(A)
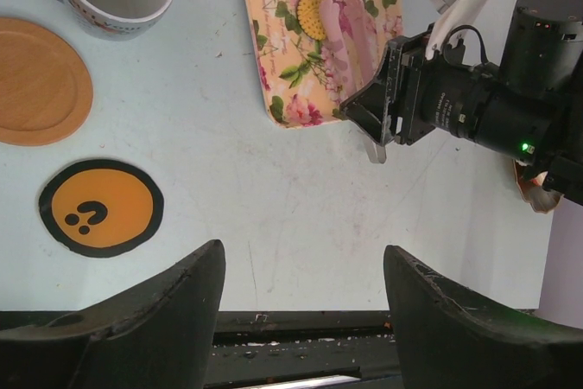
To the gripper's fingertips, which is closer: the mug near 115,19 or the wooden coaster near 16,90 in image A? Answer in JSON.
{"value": "mug"}

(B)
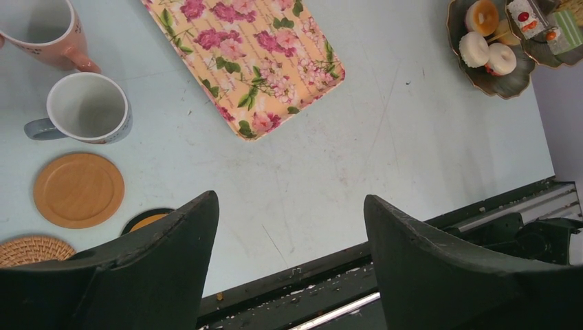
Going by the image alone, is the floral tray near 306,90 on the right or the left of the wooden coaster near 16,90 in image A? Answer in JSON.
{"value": "right"}

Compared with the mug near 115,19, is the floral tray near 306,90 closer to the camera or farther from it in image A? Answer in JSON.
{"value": "farther"}

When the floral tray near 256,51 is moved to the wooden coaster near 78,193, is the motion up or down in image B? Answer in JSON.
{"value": "down"}

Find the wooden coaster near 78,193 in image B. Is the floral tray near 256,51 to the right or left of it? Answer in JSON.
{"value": "right"}

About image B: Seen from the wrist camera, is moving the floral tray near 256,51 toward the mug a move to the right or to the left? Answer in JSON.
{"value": "left"}

